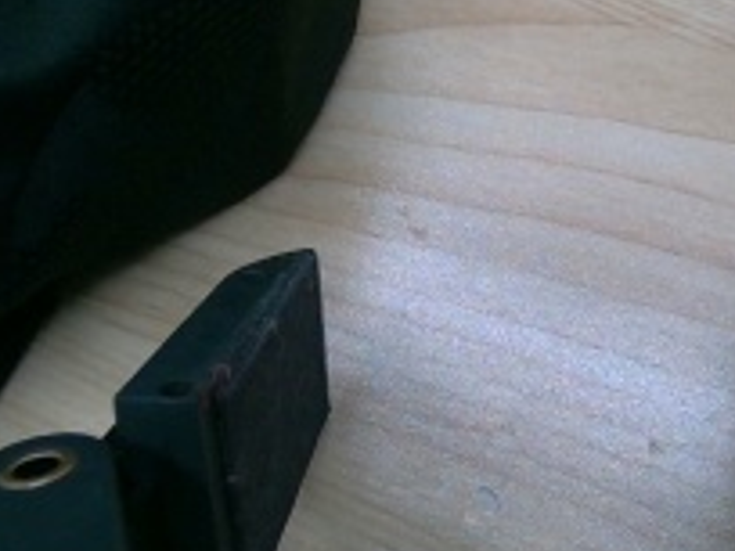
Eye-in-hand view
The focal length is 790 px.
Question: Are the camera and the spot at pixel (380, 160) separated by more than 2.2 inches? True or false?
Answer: true

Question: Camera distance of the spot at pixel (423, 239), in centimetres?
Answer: 12.7 centimetres

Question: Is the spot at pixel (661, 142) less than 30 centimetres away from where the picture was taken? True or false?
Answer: true

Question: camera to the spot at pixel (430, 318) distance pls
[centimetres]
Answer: 12.0 centimetres

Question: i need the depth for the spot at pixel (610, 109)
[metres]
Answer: 0.133 metres

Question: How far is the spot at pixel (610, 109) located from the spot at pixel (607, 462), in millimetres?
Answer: 63 millimetres

